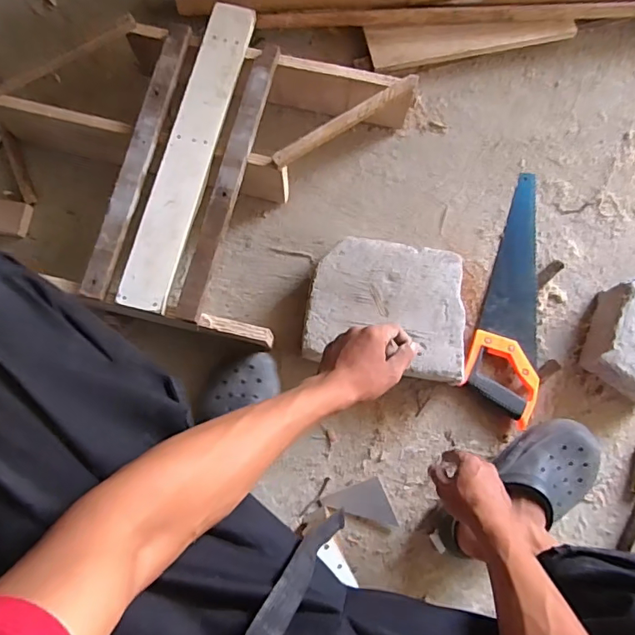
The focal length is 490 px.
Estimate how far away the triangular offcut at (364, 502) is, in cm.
75.4
